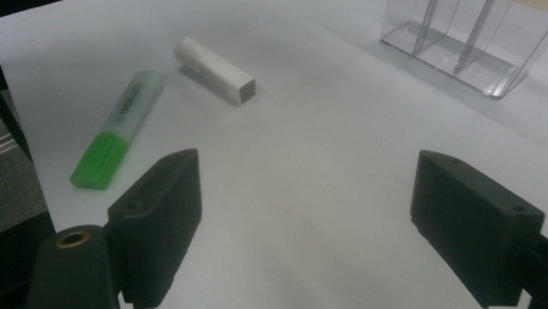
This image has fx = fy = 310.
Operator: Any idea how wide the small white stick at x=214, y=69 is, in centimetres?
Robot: 2.6 cm
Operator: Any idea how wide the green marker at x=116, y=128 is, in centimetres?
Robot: 2.4 cm
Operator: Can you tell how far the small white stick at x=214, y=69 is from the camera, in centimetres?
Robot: 26.6 cm
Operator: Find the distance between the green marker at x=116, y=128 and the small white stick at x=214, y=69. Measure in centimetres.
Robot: 9.1 cm
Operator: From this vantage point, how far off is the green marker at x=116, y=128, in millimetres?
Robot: 238 mm
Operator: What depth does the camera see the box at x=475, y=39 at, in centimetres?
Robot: 24.4 cm
